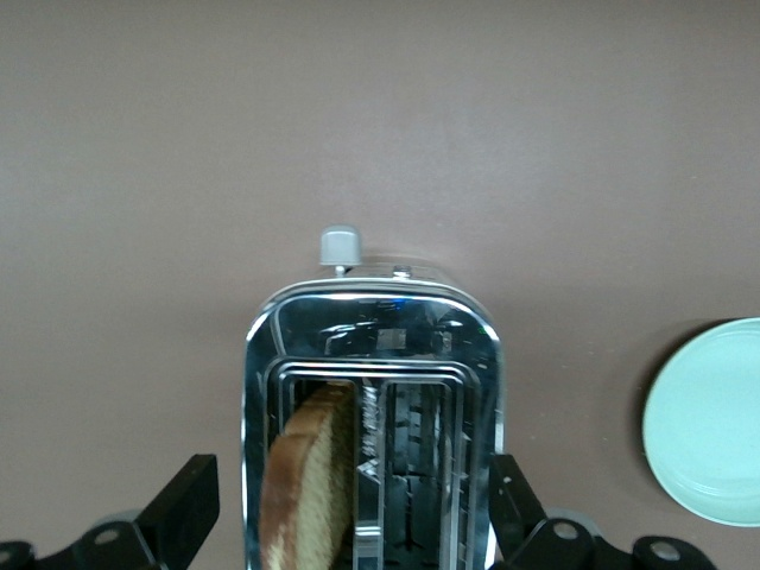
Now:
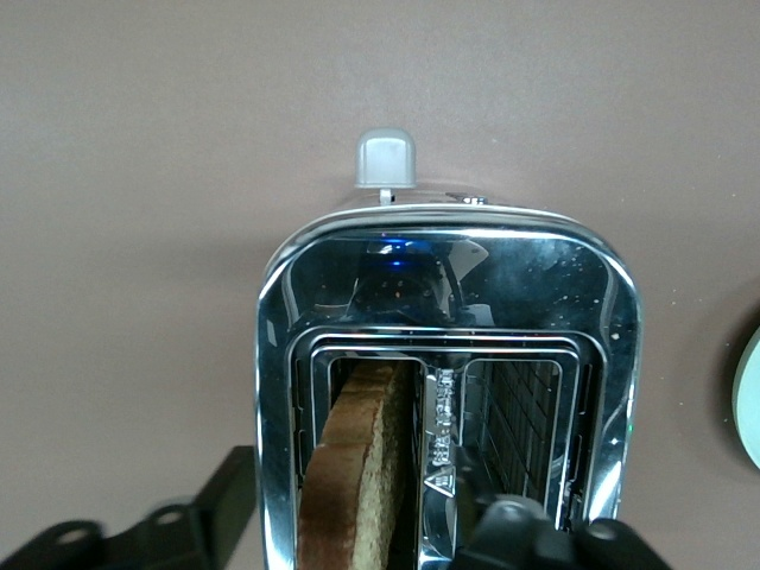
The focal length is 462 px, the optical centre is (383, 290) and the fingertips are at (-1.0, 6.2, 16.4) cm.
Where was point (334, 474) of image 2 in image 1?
[288, 452]
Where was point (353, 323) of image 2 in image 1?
[308, 356]
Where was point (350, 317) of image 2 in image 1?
[307, 352]
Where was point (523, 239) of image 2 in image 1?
[417, 301]
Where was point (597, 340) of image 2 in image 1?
[471, 369]
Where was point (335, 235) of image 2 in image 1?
[297, 297]
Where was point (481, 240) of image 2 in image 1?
[390, 301]
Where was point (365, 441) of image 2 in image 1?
[311, 434]
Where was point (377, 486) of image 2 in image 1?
[325, 474]
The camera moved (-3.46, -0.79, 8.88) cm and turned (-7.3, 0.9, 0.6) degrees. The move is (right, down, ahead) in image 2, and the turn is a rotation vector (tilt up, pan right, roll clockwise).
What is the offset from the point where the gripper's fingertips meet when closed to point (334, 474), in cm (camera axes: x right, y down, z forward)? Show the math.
Match in image 1: (288, 452)
Lens distortion: small
With the camera's turn undone = (288, 452) rotated by (7.3, -0.9, -0.6) degrees = (285, 390)
Parallax in y = 390 - 474 = -84 px
Pixels from centre = 390 - 290 = 100 px
Depth = (focal length * move down - pixels from centre * move ahead) / parallax = (462 * (-0.79) - 100 * 8.88) / (-84) = (-364.98 - 888) / (-84) = -1252.98 / (-84) = 14.9 cm
Right of the camera = (x - centre x) * depth / focal length = (334 - 383) * 14.9 / 462 = -1.6 cm
Down from the camera = (y - centre y) * depth / focal length = (474 - 290) * 14.9 / 462 = 5.9 cm
Offset = (right, down, depth) - fingertips = (-1.6, 5.9, 14.9) - (-1.0, 6.2, 16.4) = (-0.6, -0.3, -1.5) cm
Between the fingers? yes
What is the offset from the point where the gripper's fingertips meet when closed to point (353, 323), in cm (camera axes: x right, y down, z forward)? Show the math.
Match in image 1: (308, 356)
Lens distortion: small
With the camera's turn undone = (308, 356) rotated by (7.3, -0.9, -0.6) degrees = (302, 298)
Parallax in x = 302 - 353 = -51 px
Pixels from centre = 302 - 383 = -81 px
Depth = (focal length * move right - pixels from centre * move ahead) / parallax = (462 * (-3.46) - (-81) * 8.88) / (-51) = (-1598.52 - (-719.28)) / (-51) = -879.24 / (-51) = 17.2 cm
Right of the camera = (x - centre x) * depth / focal length = (353 - 383) * 17.2 / 462 = -1.1 cm
Down from the camera = (y - centre y) * depth / focal length = (323 - 290) * 17.2 / 462 = 1.2 cm
Offset = (right, down, depth) - fingertips = (-1.1, 1.2, 17.2) - (-1.0, 6.2, 16.4) = (-0.1, -5.0, 0.8) cm
Between the fingers? no
